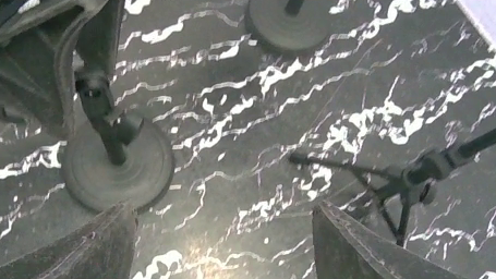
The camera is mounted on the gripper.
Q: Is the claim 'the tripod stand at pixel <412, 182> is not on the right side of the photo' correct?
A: no
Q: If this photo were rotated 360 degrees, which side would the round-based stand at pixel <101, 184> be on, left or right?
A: left
